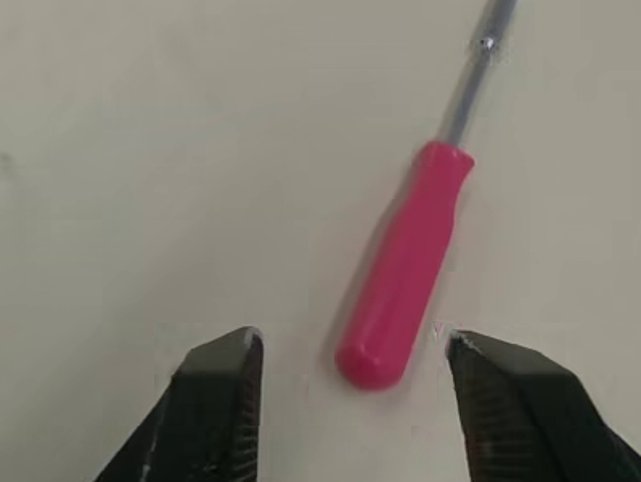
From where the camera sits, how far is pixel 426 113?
22.8 centimetres

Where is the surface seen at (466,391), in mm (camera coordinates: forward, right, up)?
(92, 22, -22)

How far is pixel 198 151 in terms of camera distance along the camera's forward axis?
8.00 inches

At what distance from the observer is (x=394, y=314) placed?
0.185 m

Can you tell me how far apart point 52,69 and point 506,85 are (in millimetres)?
160

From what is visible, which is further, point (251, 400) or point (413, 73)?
point (413, 73)

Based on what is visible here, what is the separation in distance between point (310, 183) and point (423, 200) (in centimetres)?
3.7

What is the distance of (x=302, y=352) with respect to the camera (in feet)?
0.603

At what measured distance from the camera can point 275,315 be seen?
0.615ft

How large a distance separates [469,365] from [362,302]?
9.8cm

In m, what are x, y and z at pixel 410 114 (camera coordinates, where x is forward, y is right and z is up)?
(0.226, 0.031, 0.044)

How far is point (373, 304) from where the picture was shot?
0.185 metres

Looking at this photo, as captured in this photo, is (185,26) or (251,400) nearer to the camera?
(251,400)

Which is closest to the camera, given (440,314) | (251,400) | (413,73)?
(251,400)

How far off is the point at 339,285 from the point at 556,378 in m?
0.125

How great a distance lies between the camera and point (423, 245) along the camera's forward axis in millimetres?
198

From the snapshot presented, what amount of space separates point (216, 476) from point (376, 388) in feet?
0.406

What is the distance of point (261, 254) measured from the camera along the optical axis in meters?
0.194

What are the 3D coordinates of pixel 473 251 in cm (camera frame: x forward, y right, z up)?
(21.1, 5.1, -0.4)

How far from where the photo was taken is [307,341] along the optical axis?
0.610 ft

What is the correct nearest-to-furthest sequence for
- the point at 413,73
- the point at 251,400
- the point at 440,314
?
the point at 251,400, the point at 440,314, the point at 413,73

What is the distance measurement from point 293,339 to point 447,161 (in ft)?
0.261
